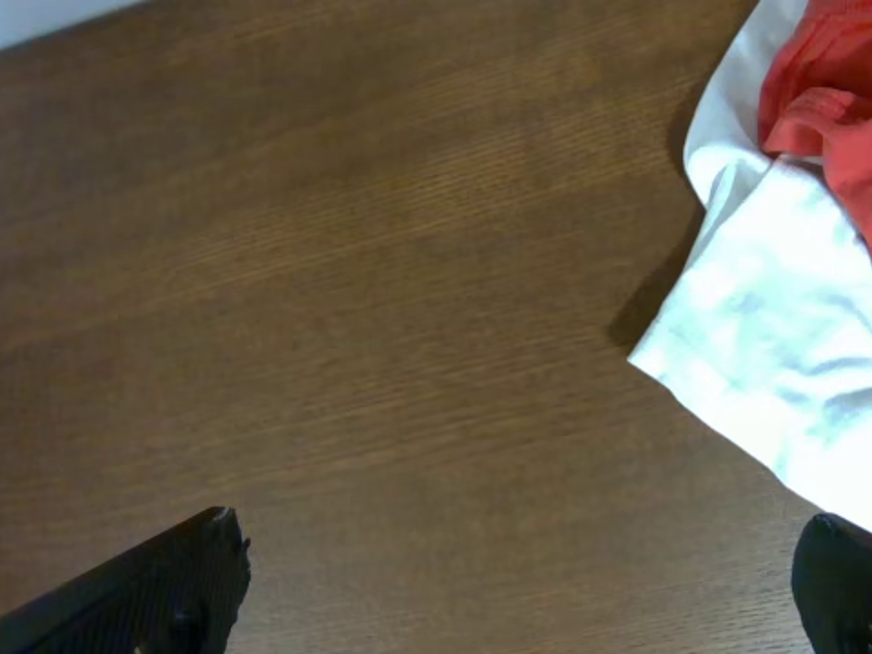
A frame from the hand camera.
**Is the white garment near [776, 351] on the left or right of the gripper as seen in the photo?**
Right

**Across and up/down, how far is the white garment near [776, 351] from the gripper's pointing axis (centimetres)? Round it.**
Right 10 centimetres, down 4 centimetres

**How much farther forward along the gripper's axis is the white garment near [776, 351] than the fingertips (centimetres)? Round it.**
14 centimetres

